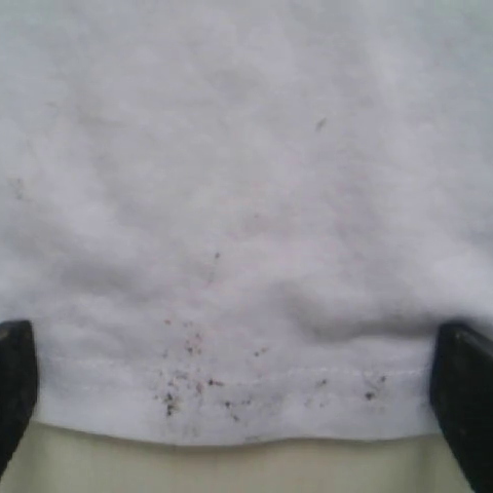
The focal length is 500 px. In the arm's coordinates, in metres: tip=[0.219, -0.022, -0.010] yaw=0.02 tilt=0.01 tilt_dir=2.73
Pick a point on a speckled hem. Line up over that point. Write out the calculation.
Speckled hem: pixel (235, 394)
Going straight down, the gripper lands at: (240, 358)
Error right in the picture ≈ 0.000 m
Error up in the picture ≈ -0.009 m
Picture right, in the arm's axes = (cos(yaw), sin(yaw)) = (cos(0.02), sin(0.02)) = (1.000, 0.020)
Picture up, in the arm's axes = (-sin(yaw), cos(yaw)) = (-0.020, 1.000)
Move = error right · picture right + error up · picture up = 0.000 · (1.000, 0.020) + (-0.009) · (-0.020, 1.000) = (0.000, -0.009) m
Target = tip + move = (0.219, -0.022) + (0.000, -0.009) = (0.219, -0.031) m
Distance to move = √(0.000² + (-0.009)²) = 0.009 m
Lined up already (within 0.02 m)? 0.009 < 0.02, so yes
